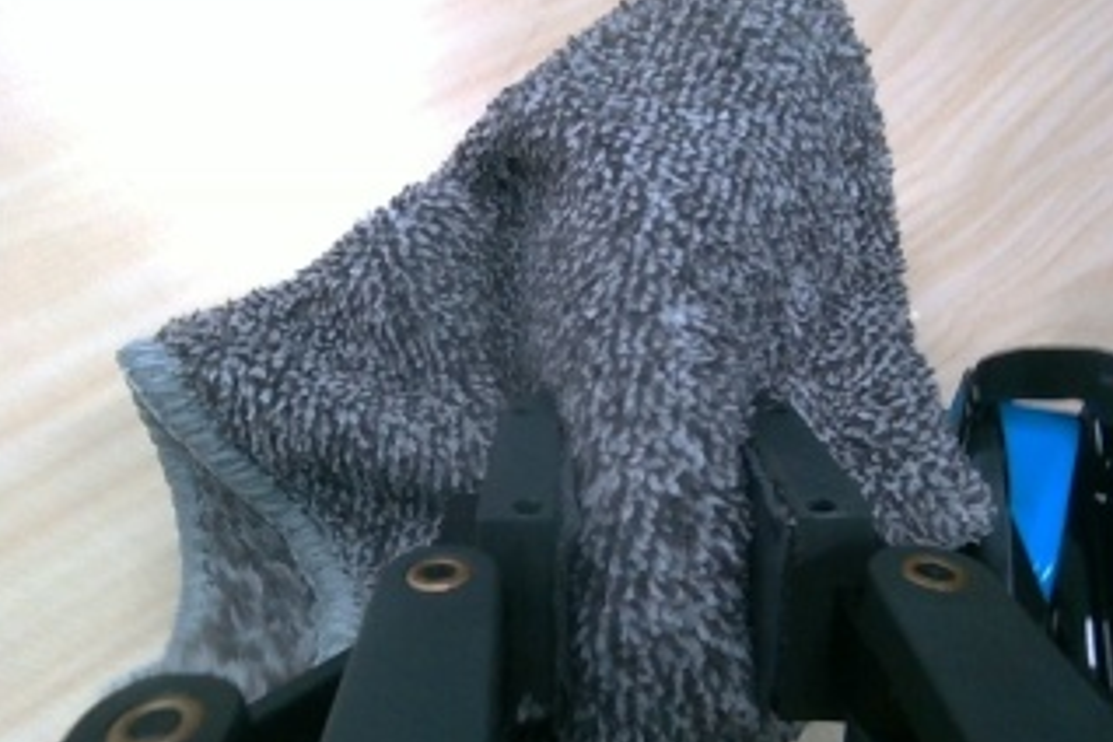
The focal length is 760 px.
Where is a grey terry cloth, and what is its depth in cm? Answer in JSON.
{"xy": [638, 264], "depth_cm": 8.9}
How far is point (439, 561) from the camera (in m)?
0.070
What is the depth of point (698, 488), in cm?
7.9
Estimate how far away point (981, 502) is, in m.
0.098
